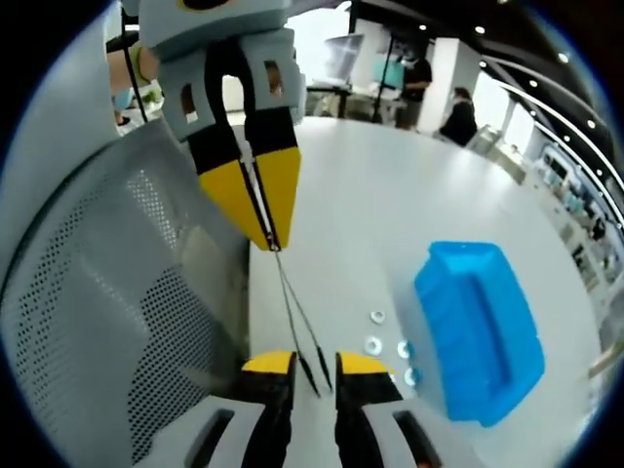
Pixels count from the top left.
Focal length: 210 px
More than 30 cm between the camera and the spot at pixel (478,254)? nope
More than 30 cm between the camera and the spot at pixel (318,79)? yep
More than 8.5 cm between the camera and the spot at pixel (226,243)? yep
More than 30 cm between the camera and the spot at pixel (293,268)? nope
